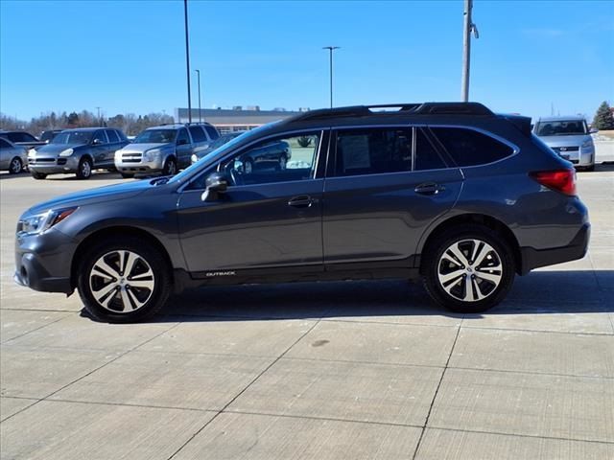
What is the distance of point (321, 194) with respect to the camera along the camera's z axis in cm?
554

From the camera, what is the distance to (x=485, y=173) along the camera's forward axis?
18.2ft

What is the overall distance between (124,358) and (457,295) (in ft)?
9.14

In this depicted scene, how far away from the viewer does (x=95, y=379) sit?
4582mm

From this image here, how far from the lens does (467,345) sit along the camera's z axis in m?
4.91

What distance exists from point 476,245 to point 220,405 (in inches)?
104

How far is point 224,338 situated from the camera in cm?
530

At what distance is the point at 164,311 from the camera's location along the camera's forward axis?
617cm

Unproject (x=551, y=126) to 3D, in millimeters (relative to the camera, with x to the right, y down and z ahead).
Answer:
(7712, -3258, 20656)

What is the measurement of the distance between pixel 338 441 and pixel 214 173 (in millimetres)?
2785

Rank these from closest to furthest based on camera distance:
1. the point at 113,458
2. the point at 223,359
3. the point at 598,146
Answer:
the point at 113,458 < the point at 223,359 < the point at 598,146

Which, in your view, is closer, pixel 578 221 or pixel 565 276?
pixel 578 221

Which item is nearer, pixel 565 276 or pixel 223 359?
pixel 223 359

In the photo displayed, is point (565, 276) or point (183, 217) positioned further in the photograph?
point (565, 276)

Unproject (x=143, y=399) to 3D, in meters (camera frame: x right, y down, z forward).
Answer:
(-1.05, 1.08, 4.19)

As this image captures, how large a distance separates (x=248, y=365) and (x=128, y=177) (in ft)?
63.8

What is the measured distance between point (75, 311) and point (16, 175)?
23.4 meters

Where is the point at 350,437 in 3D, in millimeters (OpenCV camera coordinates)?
(237, 1128, 3551)

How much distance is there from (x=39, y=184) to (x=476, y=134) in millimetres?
19489

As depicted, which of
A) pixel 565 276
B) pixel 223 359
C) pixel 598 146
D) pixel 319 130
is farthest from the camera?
pixel 598 146

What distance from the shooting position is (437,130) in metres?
5.67

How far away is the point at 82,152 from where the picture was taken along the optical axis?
77.1 ft

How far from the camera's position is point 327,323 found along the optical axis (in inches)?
220
